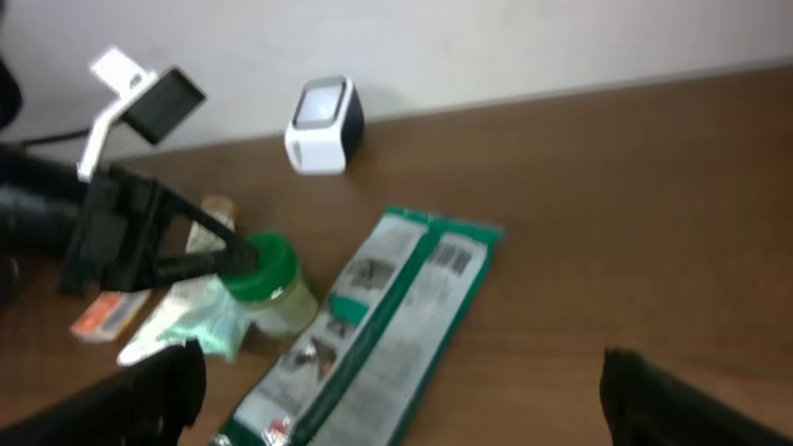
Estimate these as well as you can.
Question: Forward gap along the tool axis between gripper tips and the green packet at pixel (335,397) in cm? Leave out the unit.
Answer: 16.0

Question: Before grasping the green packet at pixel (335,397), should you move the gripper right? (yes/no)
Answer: No

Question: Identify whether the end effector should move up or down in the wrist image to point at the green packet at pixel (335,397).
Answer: down

